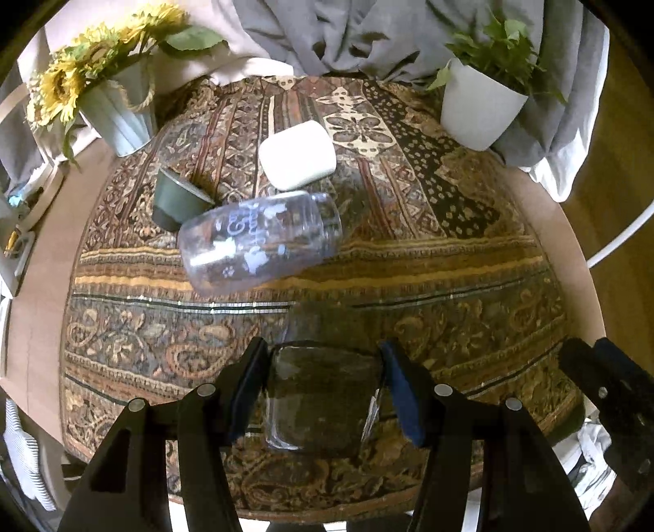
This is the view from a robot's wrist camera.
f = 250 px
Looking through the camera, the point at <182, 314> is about 20.3 centimeters away.
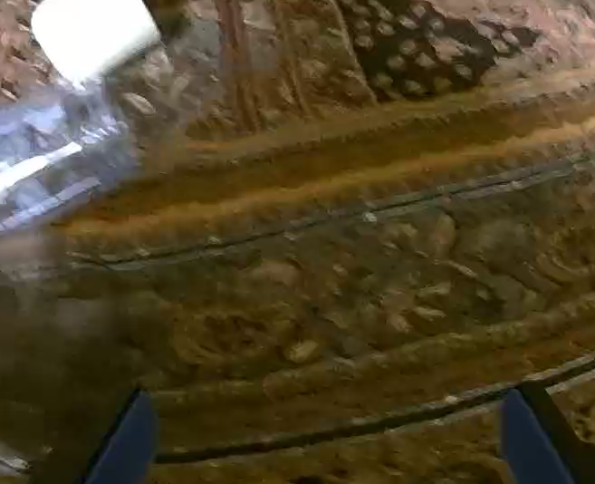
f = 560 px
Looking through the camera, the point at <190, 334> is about 24.9 centimeters away.
